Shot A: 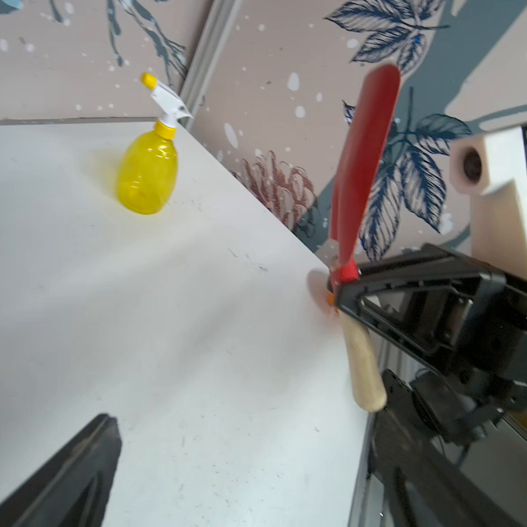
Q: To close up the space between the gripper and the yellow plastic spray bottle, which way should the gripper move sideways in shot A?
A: left
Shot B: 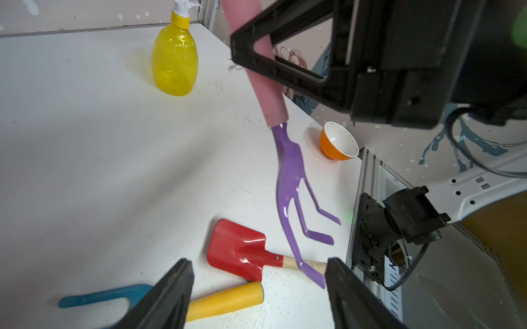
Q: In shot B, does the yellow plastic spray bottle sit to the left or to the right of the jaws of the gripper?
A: left
